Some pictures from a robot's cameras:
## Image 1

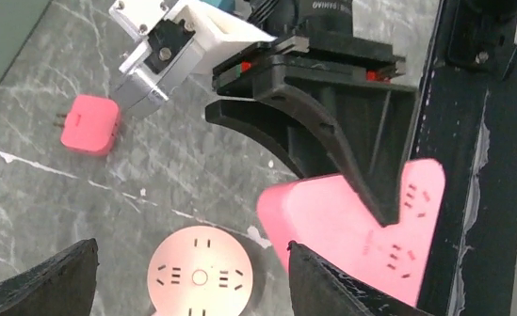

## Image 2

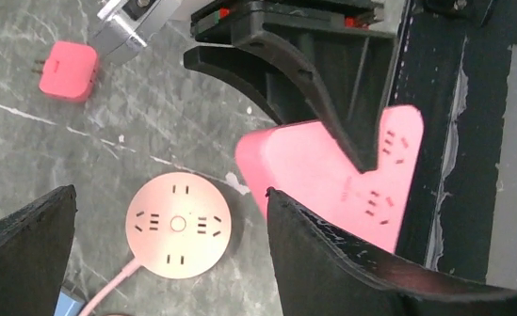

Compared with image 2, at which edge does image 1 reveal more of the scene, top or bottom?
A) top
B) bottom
A
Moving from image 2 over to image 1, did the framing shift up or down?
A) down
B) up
B
